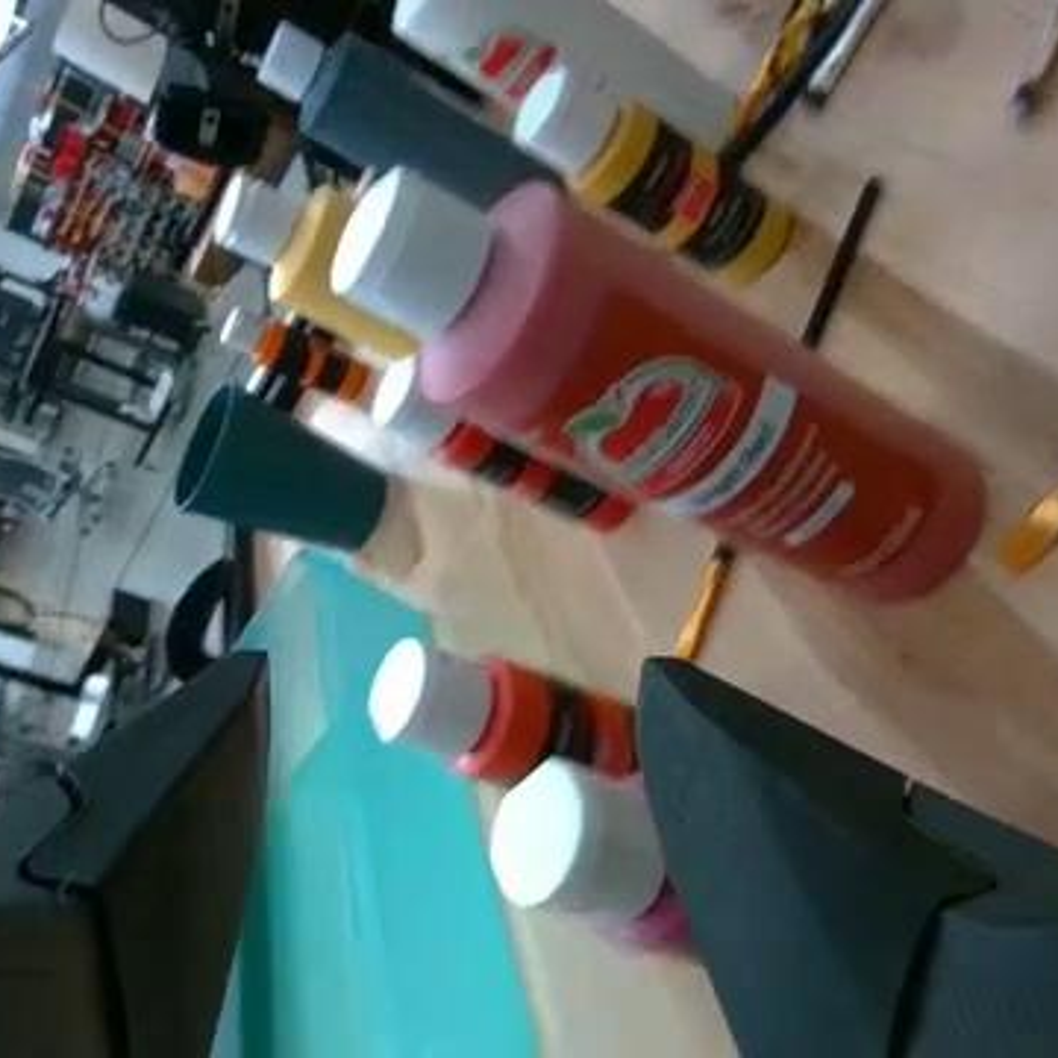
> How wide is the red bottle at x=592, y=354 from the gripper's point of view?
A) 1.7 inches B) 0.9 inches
A
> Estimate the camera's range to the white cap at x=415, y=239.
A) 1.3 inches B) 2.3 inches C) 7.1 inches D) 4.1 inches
C
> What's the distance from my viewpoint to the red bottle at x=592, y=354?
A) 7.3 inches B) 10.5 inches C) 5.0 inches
A
